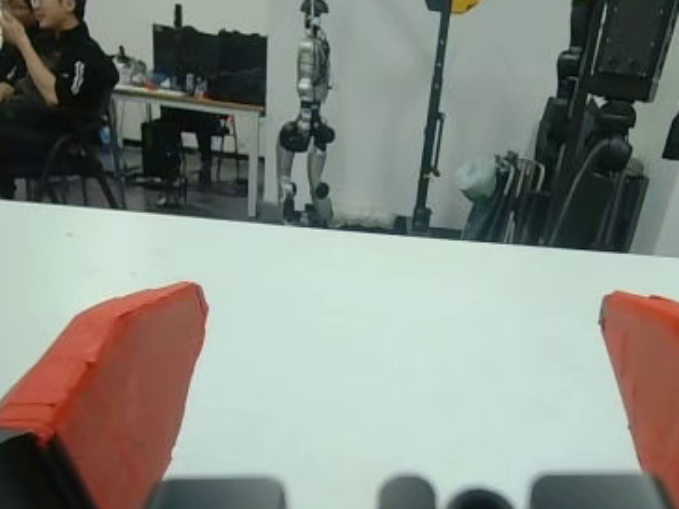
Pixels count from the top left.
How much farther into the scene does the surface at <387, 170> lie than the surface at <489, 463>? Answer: 120.5 inches
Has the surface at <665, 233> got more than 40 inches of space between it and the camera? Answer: Yes
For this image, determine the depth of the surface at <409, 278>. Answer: 20.5 inches
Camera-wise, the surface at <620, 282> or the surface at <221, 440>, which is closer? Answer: The surface at <221, 440>
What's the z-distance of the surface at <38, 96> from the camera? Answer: 102.0 inches
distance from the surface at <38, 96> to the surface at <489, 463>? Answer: 109.4 inches
